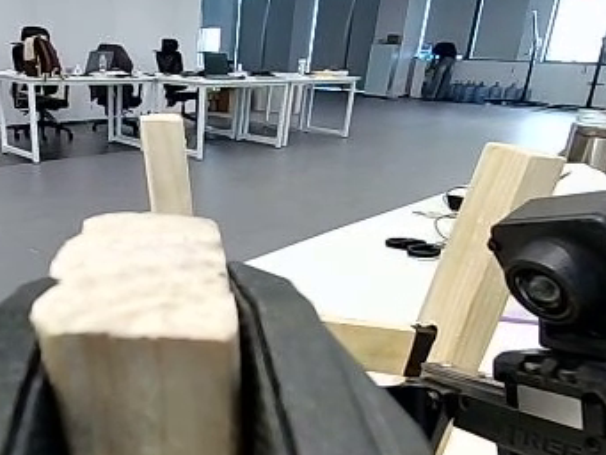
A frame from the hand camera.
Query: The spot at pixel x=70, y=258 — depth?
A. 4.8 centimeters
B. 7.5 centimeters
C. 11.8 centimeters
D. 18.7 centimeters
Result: B
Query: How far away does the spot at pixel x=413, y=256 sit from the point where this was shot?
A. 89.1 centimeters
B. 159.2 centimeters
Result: A
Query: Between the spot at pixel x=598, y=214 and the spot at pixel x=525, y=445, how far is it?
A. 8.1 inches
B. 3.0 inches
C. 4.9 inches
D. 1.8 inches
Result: B
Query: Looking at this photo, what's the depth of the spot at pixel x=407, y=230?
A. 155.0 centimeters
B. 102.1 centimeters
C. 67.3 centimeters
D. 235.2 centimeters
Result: B
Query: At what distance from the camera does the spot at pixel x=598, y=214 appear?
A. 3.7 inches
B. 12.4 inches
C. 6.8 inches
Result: C
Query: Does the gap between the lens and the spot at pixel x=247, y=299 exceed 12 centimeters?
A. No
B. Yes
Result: A
